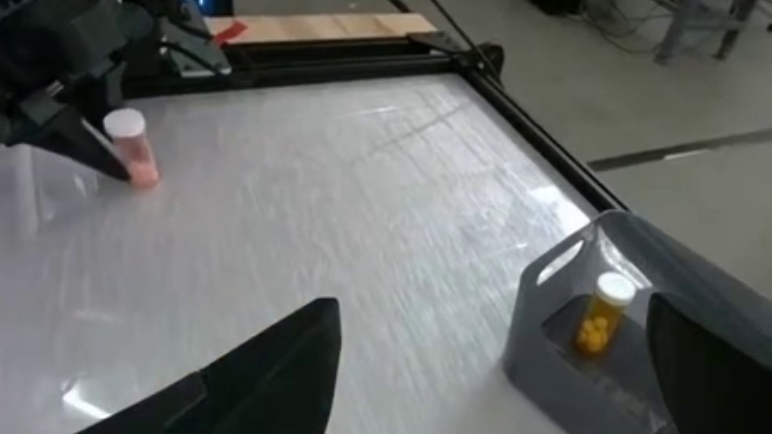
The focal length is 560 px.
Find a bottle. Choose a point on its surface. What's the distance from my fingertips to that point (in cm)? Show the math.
Where the fingertips would meet: pixel (507, 327), depth ~ 10.9 cm
Bottle: pixel (126, 124), depth ~ 42.3 cm
Ahead = object depth - fingertip depth = 42.3 - 10.9 = 31.4 cm
Right of the fingertips ~ -26.0 cm
Down from the fingertips ~ -10.1 cm
Total distance = sqrt(ahead**2 + right**2 + down**2) = sqrt(31.4**2 + (-26.0)**2 + (-10.1)**2) = 42.0 cm
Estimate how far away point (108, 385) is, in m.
0.323
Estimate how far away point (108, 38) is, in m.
0.364
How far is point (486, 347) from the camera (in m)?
0.397
